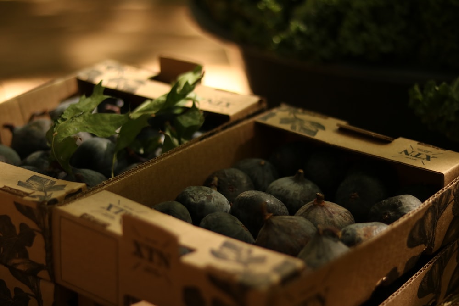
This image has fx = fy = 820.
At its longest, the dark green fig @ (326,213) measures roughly 5.2 centimetres.
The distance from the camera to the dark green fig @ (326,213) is 76.5 centimetres.
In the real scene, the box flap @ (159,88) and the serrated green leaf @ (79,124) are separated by 17.5 centimetres, point to point.
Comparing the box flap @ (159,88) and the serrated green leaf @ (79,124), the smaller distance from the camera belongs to the serrated green leaf.
